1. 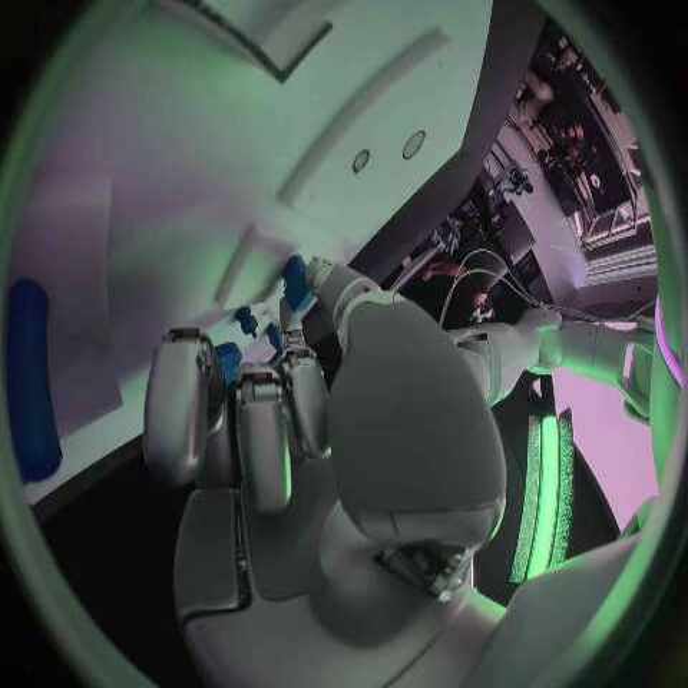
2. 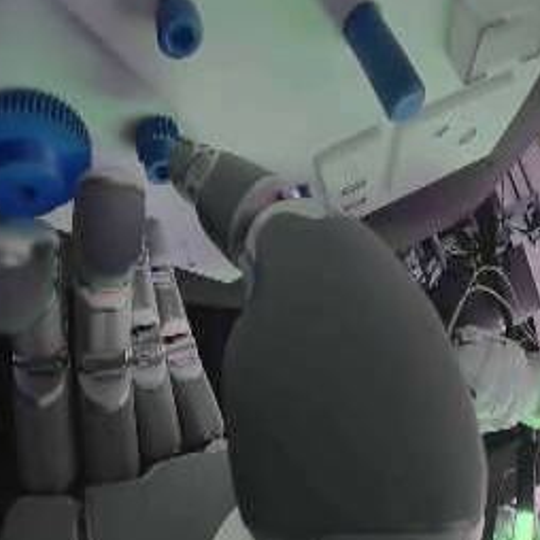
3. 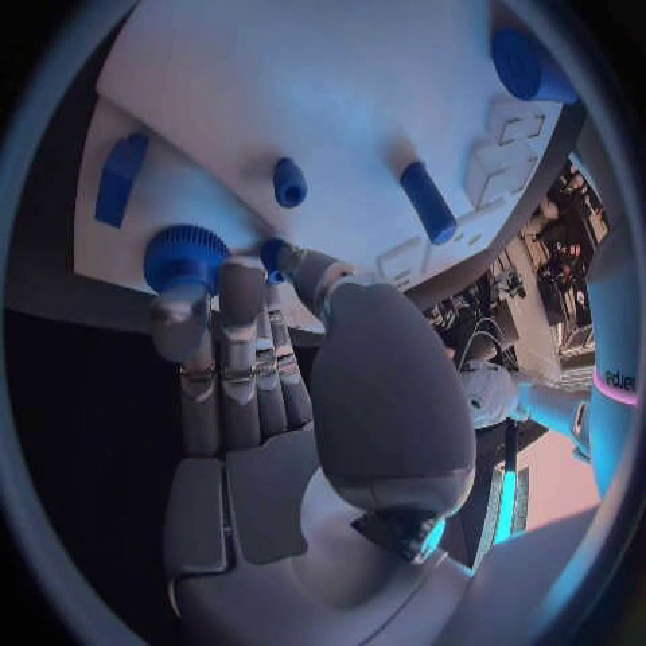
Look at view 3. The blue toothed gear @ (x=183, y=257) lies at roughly 8.7 cm from the camera.
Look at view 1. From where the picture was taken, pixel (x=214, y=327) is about 12.5 cm away.
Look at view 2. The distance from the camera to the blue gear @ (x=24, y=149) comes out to 8.1 cm.
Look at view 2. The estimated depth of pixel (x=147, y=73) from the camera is 8.7 cm.
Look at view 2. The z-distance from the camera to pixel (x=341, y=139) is 18.5 cm.
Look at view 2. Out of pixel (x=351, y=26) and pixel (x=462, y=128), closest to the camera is pixel (x=351, y=26).
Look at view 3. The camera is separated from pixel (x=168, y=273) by 8.6 cm.
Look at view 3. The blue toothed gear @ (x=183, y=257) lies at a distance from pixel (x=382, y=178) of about 11.9 cm.
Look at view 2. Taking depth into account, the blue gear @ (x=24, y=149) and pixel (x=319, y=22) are 12.0 cm apart.
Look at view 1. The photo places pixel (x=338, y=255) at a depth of 18.5 cm.
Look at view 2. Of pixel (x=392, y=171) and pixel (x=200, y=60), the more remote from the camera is pixel (x=392, y=171).
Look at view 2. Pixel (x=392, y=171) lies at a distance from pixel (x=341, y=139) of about 8.5 cm.
